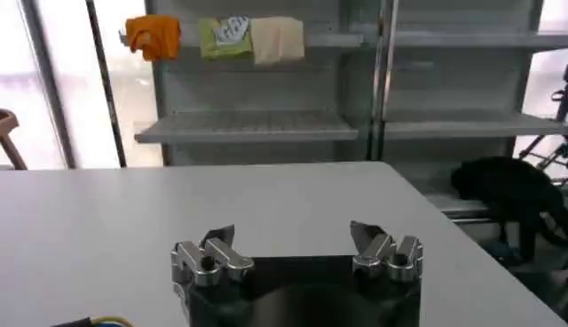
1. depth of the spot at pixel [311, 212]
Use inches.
18.5 inches
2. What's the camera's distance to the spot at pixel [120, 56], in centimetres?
161.5 centimetres
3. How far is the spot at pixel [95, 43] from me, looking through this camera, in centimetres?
95.4 centimetres
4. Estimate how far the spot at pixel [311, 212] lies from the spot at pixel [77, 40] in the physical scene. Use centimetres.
181.3 centimetres
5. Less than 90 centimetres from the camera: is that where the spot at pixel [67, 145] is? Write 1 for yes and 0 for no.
0
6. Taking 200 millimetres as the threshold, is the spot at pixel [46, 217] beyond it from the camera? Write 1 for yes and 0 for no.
1
